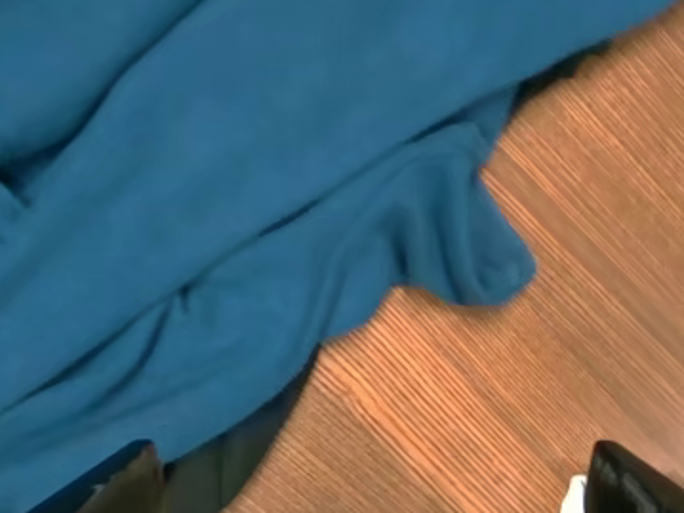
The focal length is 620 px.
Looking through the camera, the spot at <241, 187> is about twenty-four centimetres away.
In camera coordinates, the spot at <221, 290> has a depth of twenty-four centimetres.
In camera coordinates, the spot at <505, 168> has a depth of thirty-one centimetres.
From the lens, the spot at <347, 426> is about twenty-eight centimetres away.
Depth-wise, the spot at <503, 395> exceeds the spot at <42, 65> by eight centimetres.
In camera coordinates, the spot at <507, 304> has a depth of thirty-one centimetres.
